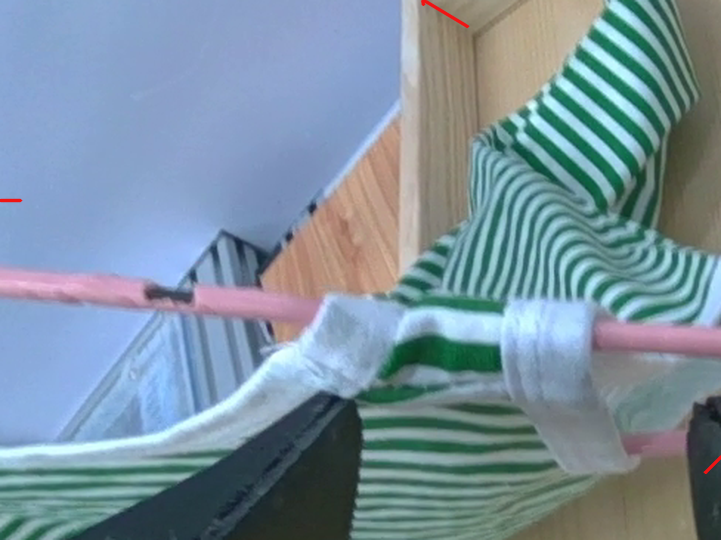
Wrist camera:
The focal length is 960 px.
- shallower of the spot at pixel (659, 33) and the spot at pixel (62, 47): The spot at pixel (659, 33)
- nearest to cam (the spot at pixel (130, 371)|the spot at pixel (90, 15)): The spot at pixel (90, 15)
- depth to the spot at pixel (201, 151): 73.5 cm
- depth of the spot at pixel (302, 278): 66.4 cm
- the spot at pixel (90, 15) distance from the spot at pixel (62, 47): 3.0 cm
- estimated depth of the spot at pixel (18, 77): 67.4 cm
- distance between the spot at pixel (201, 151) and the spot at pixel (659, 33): 41.0 cm
